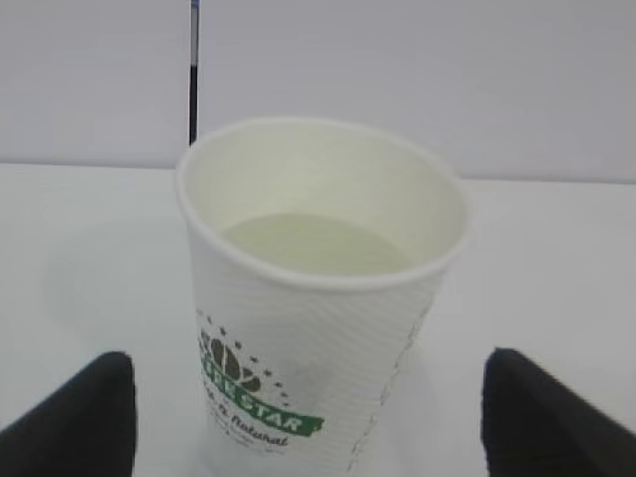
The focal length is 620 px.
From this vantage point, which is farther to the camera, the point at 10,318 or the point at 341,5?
the point at 341,5

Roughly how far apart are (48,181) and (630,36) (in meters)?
0.433

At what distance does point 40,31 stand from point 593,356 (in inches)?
15.56

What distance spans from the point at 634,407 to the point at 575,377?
0.103 ft

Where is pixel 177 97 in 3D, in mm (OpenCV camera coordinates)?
(-99, -100, 439)

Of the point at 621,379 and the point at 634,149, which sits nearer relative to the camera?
the point at 621,379

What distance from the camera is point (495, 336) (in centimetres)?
38.9

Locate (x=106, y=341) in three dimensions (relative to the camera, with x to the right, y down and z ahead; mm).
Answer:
(-105, 51, 308)

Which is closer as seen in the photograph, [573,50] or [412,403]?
[412,403]

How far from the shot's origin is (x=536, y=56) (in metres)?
0.471

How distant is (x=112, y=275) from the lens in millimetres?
351

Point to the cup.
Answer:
(318, 312)

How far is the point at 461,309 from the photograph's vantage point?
1.332ft

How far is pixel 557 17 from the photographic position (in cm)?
45.6

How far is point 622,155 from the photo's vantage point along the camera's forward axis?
21.20 inches

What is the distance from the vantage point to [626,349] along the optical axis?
385 millimetres

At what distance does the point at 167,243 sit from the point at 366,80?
188mm

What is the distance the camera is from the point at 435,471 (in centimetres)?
29.4
